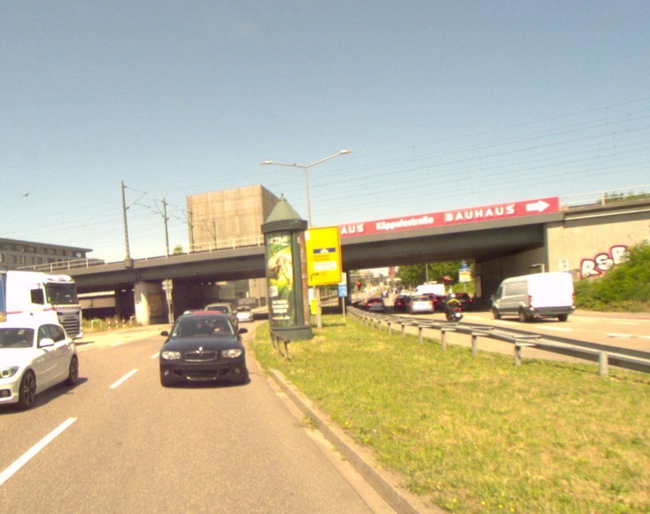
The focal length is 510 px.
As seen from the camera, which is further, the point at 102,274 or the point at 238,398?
the point at 102,274

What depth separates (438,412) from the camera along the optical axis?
7.51 m

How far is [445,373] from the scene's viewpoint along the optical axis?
11.6 meters

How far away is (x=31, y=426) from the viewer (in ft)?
21.3

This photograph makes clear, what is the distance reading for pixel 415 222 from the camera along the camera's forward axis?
44803 millimetres

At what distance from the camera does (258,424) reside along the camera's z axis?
7033 millimetres

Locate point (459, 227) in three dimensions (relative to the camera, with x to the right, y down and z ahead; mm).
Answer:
(9173, -1988, 44026)

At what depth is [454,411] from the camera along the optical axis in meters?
7.59

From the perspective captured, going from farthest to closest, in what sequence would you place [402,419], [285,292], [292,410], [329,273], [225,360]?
[329,273] → [285,292] → [225,360] → [292,410] → [402,419]

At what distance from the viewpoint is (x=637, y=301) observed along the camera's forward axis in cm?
3536

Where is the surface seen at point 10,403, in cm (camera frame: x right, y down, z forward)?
(-466, 214, 657)

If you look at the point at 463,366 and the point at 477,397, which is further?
the point at 463,366

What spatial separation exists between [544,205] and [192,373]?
38147 mm

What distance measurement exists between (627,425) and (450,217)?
37.8 m

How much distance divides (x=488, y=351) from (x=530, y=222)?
27.7m

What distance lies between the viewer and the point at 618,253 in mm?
42065

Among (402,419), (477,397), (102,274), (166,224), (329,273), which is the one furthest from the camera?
(166,224)

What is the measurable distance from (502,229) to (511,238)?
3.06 feet

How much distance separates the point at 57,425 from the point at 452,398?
20.1 ft

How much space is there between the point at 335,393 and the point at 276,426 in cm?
181

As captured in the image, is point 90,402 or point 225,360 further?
point 225,360

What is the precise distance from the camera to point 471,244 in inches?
1805

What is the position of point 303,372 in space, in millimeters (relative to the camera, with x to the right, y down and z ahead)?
(-540, 2528, 11464)
